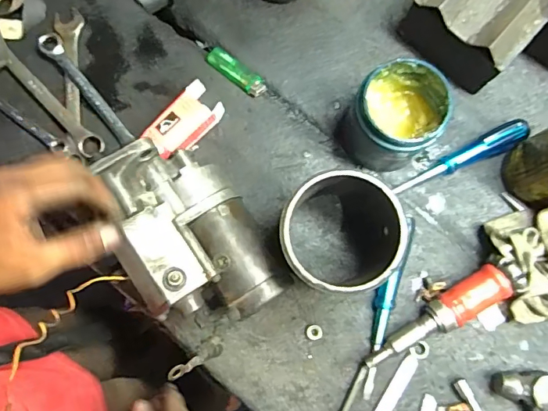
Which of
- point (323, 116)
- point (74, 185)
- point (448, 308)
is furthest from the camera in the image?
point (323, 116)

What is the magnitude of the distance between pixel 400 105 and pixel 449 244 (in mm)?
165

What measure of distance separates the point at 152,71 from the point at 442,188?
0.370m

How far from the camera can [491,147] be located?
0.517 meters

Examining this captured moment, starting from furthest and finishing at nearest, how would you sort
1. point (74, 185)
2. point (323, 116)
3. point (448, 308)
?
point (323, 116) > point (448, 308) > point (74, 185)

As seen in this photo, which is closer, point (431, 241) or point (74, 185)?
point (74, 185)

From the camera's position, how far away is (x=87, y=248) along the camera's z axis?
1.159ft

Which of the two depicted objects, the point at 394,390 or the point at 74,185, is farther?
the point at 394,390

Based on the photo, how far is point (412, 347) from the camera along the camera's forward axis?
19.29 inches

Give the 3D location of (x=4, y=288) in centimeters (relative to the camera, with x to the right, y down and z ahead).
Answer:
(-19.7, 6.1, 33.7)

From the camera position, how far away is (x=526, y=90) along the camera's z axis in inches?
21.71

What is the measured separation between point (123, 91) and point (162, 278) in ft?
0.836

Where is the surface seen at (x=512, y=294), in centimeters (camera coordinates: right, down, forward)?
(25.1, 9.3, 48.4)

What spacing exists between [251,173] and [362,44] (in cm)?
20.8

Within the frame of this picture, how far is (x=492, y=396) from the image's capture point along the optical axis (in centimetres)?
49.2

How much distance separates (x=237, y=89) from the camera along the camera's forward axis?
0.550 meters

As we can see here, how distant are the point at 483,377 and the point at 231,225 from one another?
0.315 m

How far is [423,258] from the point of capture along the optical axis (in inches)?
20.40

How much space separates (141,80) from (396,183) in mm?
328

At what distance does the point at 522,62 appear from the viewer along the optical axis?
55.4 centimetres

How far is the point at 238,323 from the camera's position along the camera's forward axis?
50.5 cm

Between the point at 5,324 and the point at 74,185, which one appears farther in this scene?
the point at 5,324

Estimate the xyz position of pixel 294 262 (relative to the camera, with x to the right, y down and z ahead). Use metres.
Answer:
(0.018, 0.049, 0.402)
